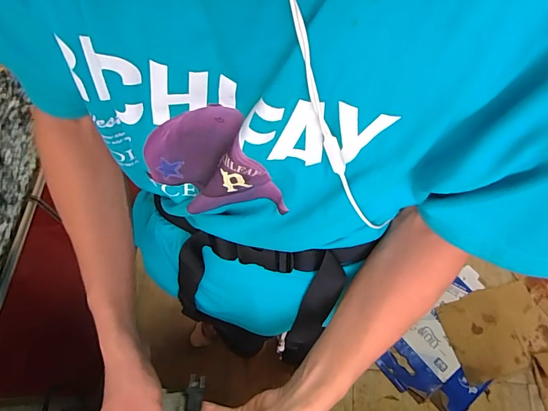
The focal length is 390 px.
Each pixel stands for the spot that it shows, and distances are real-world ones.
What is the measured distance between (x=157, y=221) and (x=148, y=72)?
24.6cm

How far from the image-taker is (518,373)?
1.281 metres

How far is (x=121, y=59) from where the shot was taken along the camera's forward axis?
220 mm

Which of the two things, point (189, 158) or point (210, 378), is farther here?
point (210, 378)

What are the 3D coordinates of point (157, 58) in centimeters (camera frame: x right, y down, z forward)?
(-6.3, -7.9, 21.9)

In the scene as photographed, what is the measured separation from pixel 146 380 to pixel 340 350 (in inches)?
7.73

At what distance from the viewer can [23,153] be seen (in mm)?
726

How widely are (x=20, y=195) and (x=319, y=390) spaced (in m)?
0.629

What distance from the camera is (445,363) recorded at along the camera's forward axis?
4.162 ft

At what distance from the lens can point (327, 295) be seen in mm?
406

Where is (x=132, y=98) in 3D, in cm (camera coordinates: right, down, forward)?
(-8.5, -6.3, 24.0)

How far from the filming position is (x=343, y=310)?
377 millimetres

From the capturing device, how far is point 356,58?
191 mm

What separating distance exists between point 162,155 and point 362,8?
169 mm

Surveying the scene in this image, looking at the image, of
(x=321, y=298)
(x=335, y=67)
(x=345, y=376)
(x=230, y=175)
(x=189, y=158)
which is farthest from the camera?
(x=321, y=298)

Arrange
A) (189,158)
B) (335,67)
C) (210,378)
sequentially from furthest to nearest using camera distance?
(210,378)
(189,158)
(335,67)

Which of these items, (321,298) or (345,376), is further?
(321,298)

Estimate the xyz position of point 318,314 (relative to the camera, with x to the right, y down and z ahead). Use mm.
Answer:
(50, 124, 433)

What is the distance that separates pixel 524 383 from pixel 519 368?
0.153 feet

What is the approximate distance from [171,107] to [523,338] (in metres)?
1.511

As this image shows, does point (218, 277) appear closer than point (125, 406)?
No

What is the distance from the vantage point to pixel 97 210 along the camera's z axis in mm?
382

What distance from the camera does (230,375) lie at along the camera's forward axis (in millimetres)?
1206
